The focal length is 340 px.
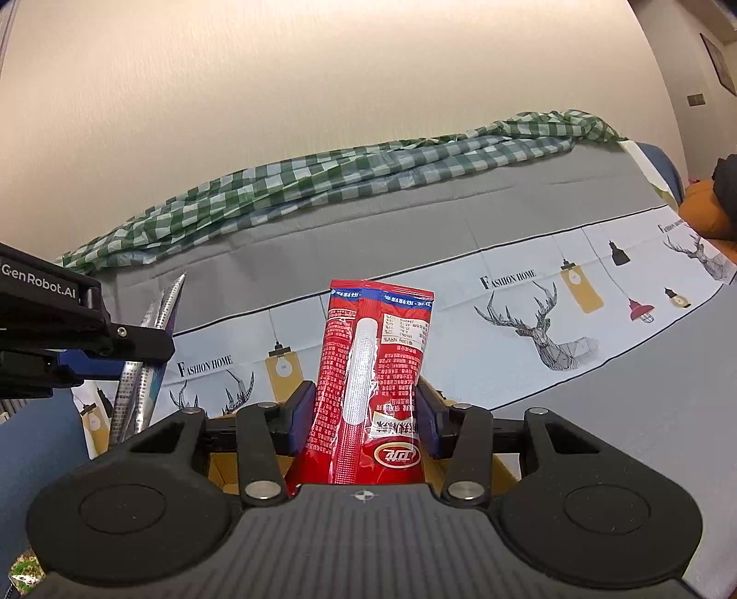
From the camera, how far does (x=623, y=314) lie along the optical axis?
1.852ft

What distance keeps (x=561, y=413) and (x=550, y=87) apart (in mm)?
1043

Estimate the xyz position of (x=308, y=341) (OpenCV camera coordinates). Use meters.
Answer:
(-0.105, 0.057, 0.624)

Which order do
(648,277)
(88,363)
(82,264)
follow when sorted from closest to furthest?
(88,363) → (82,264) → (648,277)

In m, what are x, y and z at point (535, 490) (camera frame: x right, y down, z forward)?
(0.032, 0.034, 0.053)

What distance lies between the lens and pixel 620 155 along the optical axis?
782 mm

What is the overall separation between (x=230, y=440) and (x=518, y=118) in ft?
3.298

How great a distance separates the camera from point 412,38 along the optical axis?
29.70 inches

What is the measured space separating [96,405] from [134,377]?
0.557 meters

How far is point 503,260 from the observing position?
0.661 metres

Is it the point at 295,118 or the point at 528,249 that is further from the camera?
the point at 295,118

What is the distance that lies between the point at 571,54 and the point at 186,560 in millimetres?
1499

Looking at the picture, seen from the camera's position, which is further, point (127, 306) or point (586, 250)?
point (586, 250)

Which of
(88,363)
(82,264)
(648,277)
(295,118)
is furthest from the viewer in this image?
(295,118)

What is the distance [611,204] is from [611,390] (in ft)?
1.878

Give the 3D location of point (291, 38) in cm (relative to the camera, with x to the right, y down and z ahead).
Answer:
(-20.3, -73.7, 70.3)

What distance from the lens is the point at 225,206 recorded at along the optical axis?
62.7cm

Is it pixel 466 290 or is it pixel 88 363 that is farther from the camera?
pixel 466 290

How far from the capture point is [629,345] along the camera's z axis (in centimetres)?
50.5

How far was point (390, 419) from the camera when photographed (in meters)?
0.132

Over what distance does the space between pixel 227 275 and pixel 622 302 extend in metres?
0.815

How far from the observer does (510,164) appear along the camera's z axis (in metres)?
0.718

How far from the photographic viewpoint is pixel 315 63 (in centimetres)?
73.7
